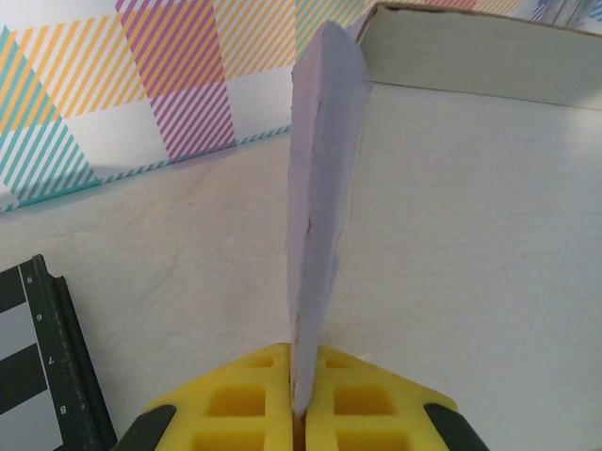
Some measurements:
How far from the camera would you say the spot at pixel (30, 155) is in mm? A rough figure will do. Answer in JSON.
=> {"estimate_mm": 388}
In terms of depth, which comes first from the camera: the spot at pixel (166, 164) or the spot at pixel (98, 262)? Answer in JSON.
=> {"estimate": "spot at pixel (98, 262)"}
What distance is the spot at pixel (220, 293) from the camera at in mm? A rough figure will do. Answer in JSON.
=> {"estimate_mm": 347}
